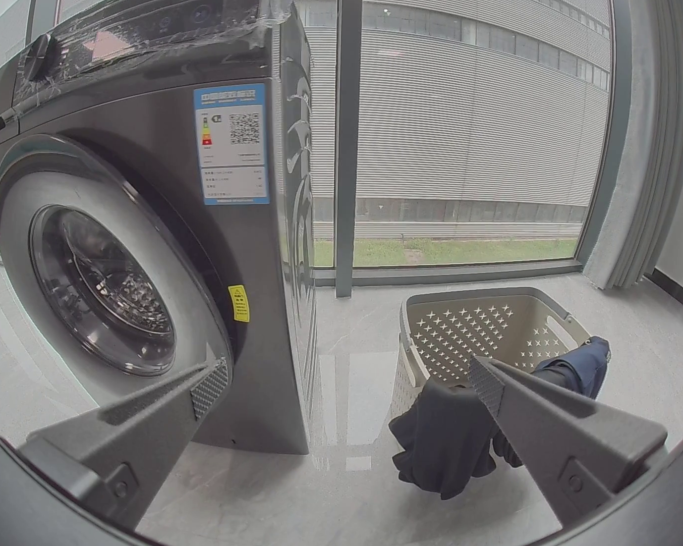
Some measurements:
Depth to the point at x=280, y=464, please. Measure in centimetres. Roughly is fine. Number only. 54
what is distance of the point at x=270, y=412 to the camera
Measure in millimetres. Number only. 434
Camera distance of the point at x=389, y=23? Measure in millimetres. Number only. 665
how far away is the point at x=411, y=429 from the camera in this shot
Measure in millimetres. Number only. 388
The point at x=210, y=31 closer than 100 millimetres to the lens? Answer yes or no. no
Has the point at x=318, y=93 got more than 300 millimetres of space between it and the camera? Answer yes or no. yes
